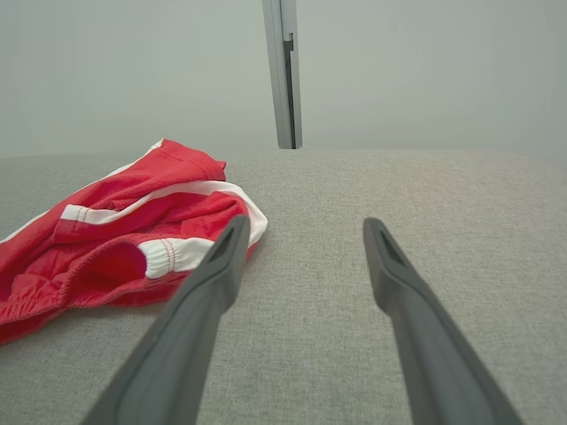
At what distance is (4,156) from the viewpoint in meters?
0.927

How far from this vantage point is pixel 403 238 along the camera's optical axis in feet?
0.798

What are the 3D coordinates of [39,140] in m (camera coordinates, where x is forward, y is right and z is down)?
(0.867, -0.705, -0.208)

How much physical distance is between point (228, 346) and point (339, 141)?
0.614 metres

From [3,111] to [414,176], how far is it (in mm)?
1093

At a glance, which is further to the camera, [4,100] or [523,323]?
[4,100]

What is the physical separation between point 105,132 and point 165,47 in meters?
0.309

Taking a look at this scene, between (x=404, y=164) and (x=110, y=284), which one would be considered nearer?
(x=110, y=284)

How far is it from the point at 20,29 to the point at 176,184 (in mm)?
792

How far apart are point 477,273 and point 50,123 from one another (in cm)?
104.9

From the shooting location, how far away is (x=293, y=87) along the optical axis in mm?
658

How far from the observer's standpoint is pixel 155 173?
26.5 cm

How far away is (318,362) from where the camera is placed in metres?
0.169

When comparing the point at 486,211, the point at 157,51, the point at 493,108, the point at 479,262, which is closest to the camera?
the point at 479,262

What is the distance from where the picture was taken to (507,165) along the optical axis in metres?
0.350

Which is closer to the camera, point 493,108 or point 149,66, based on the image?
point 493,108

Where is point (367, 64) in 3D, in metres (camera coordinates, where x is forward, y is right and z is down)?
(0.596, 0.180, -0.318)

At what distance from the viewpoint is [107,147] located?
839mm

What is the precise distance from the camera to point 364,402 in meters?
0.150

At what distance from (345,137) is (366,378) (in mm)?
620

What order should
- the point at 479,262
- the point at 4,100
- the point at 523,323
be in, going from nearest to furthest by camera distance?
1. the point at 523,323
2. the point at 479,262
3. the point at 4,100

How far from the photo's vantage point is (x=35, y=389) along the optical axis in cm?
17.7

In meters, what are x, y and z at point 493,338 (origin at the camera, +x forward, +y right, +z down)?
(0.166, 0.131, 0.079)
